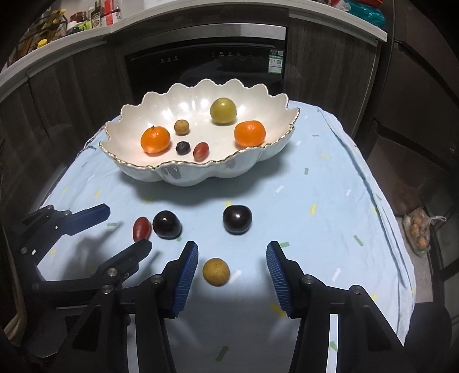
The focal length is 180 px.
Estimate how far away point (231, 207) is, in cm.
16.5
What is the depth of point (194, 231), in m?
0.170
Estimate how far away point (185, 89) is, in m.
0.306
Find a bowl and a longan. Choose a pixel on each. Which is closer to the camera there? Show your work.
Bowl: at (184, 175), depth: about 14.9 cm
Longan: at (216, 272), depth: about 12.8 cm
Compare the depths: 12.8 < 14.9
Answer: longan
